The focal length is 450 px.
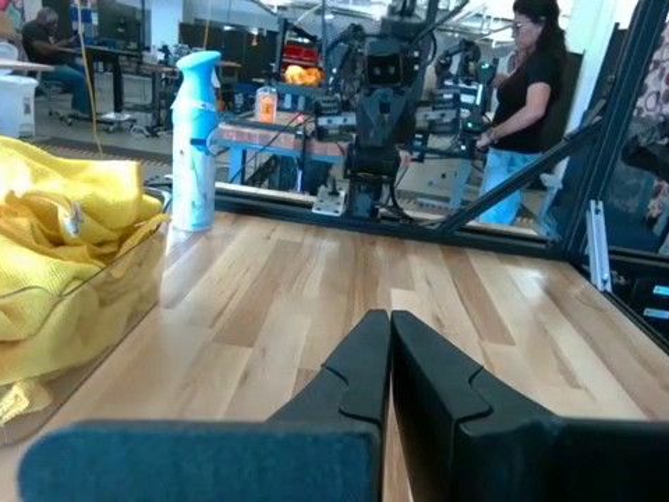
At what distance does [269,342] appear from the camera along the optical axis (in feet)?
1.381

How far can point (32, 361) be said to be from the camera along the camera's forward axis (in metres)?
0.287

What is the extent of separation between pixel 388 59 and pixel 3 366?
0.481 metres

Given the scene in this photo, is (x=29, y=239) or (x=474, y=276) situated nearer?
(x=29, y=239)

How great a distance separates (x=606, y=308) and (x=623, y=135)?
27.2 cm

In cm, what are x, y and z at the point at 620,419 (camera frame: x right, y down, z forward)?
(24.7, 14.5, 37.5)

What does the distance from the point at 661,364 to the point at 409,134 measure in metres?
0.384

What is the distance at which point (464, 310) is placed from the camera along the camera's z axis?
534mm

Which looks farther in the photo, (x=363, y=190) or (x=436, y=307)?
(x=363, y=190)

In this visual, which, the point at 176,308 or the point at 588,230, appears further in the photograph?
the point at 588,230

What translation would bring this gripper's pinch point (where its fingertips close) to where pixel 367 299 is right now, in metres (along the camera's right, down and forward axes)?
(0.025, 0.036, 0.421)

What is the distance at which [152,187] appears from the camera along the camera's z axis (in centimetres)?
77.8

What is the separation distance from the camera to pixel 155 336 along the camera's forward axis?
40.6 cm

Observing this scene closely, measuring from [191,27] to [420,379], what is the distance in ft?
15.548

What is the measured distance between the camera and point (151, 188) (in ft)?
2.528

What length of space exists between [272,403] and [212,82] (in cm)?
44.4

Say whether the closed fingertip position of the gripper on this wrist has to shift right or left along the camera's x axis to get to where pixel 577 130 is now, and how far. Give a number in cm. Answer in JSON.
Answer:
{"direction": "right", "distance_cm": 36.2}

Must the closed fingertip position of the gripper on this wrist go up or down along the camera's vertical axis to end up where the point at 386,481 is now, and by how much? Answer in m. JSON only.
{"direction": "down", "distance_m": 0.129}

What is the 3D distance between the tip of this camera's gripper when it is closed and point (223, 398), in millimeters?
269

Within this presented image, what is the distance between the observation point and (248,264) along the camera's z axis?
577 mm

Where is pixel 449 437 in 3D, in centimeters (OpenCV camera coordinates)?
(1.6, 2.6, 6.1)

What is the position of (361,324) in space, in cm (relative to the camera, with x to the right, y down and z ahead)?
(0.6, 1.6, 9.6)

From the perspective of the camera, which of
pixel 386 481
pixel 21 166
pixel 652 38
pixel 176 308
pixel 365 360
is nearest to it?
pixel 365 360

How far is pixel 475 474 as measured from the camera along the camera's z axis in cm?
5.2

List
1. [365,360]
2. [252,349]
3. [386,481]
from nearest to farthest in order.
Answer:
[365,360]
[386,481]
[252,349]

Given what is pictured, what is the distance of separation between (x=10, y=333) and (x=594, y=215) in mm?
749

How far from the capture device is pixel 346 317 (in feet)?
1.588
